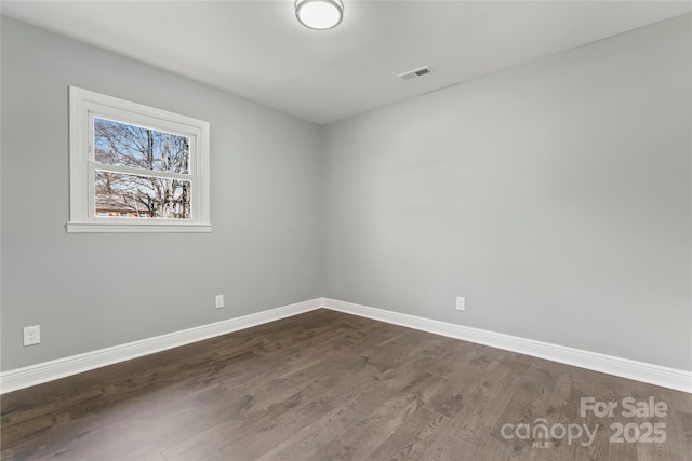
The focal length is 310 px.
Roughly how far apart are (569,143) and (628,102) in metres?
0.43

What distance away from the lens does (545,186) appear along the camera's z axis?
2631 mm

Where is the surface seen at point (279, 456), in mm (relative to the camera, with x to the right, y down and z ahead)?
(-324, 1102, 1501)

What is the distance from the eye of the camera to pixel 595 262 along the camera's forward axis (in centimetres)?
242

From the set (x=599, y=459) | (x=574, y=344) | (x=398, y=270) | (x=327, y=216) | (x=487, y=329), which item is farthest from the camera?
(x=327, y=216)

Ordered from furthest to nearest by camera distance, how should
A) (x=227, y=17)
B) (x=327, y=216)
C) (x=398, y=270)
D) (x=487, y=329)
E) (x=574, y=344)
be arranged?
(x=327, y=216)
(x=398, y=270)
(x=487, y=329)
(x=574, y=344)
(x=227, y=17)

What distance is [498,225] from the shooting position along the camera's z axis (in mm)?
2877

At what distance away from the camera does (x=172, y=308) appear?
2881 mm

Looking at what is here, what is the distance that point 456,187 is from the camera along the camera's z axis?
10.3ft

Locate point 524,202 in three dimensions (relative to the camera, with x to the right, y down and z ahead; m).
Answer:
(1.59, -0.25, 2.73)

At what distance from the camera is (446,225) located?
3213 millimetres

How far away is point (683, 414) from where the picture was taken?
1.84 meters

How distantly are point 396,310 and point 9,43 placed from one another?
393 centimetres

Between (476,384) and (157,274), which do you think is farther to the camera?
(157,274)

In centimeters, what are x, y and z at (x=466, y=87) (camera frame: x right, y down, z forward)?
(119, -141, 305)

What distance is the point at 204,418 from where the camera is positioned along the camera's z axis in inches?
70.8

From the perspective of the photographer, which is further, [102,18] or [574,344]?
[574,344]

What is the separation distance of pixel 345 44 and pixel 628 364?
323cm

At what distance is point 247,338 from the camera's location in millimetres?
3107

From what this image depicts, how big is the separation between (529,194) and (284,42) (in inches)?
94.7

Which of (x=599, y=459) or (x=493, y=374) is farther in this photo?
(x=493, y=374)

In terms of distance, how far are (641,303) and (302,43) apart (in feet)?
10.5

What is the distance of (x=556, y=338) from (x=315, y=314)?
8.46ft
